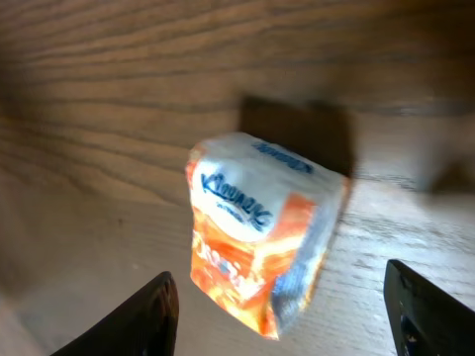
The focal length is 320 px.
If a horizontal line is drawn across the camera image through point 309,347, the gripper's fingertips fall above it.
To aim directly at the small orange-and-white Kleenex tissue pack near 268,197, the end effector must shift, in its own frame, up.
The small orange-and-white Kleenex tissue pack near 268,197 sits 1.1 in from the gripper's fingertips.
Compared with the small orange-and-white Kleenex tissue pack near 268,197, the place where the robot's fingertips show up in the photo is lower.
